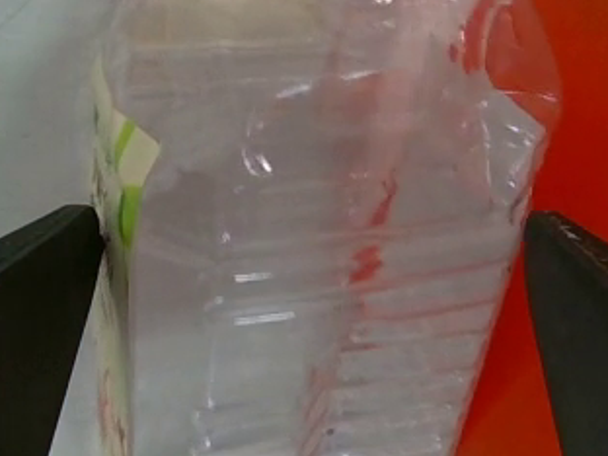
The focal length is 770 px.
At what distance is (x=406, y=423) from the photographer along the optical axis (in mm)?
170

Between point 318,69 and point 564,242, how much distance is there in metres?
0.049

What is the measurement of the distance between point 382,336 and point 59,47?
9.3 cm

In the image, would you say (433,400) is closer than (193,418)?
No

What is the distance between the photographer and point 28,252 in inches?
4.79

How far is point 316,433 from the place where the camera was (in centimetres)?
15.9

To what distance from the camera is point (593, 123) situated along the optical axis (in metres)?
0.162

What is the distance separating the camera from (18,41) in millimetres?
163

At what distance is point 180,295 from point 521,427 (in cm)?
9.7

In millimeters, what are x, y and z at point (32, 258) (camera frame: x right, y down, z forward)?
(-43, 5, 123)

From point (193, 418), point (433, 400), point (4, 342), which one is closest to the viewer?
point (4, 342)

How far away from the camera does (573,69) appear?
0.168 meters

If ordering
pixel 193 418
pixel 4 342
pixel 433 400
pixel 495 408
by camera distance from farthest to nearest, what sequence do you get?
pixel 495 408, pixel 433 400, pixel 193 418, pixel 4 342

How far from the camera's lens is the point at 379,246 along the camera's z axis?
139mm

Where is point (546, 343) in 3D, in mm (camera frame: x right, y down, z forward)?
(43, 20, 135)

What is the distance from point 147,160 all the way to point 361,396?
7.0 centimetres

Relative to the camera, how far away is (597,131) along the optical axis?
16.0cm

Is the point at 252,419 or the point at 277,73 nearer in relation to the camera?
the point at 277,73

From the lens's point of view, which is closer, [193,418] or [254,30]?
[254,30]

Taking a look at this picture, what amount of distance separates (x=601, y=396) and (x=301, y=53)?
0.067 m

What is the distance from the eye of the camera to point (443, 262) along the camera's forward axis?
0.486ft

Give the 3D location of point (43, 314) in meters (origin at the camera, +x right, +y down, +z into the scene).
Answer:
(-0.042, 0.014, 0.129)
